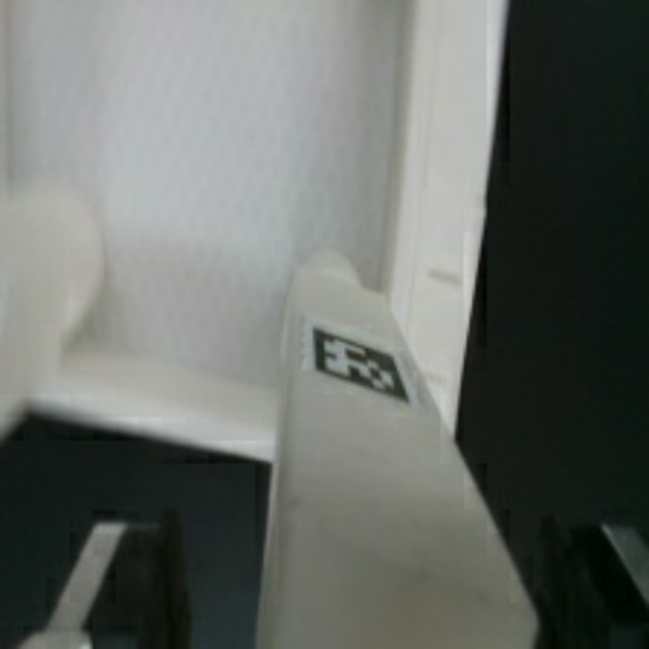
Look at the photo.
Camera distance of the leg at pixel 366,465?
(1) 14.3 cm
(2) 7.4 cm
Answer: (2)
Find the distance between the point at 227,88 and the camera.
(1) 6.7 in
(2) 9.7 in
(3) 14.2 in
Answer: (1)
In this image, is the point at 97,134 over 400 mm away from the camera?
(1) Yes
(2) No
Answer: (2)
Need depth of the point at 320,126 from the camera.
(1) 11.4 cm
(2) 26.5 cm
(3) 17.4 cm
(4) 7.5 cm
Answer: (3)
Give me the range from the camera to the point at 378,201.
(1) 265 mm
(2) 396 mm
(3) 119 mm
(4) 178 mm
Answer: (4)
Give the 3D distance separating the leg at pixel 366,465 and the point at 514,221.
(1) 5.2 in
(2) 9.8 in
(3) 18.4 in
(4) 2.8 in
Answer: (1)
